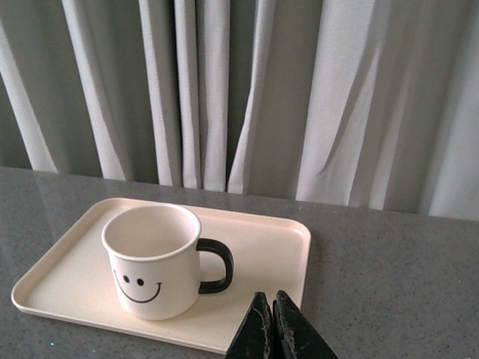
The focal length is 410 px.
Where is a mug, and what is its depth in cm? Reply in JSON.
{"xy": [152, 242], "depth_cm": 45.0}
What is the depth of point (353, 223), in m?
0.573
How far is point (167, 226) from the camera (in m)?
0.437
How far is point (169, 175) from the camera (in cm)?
64.7
